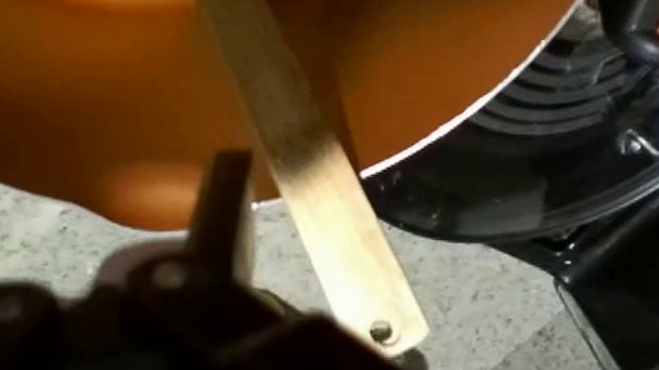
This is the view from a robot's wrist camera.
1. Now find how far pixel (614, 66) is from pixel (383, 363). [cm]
Just about 43.7 centimeters.
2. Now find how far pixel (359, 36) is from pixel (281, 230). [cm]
Just about 27.2 centimeters.
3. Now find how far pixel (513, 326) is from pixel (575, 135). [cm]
Just about 26.4 centimeters.
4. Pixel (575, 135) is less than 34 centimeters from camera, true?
no
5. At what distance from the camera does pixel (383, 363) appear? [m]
About 0.094 meters.
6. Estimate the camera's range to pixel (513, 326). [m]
Close to 0.768 meters.
